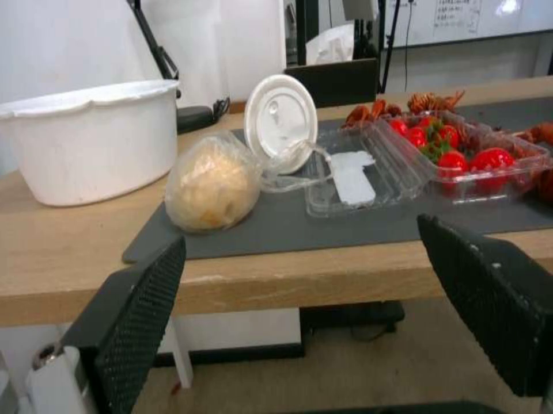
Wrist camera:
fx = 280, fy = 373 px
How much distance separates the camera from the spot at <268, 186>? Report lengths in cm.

29.1

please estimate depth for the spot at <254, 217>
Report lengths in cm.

27.2

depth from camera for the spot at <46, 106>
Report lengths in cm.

42.1

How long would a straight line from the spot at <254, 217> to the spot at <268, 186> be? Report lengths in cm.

3.4

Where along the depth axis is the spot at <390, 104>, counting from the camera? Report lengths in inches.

18.5

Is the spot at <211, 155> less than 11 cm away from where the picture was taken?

no

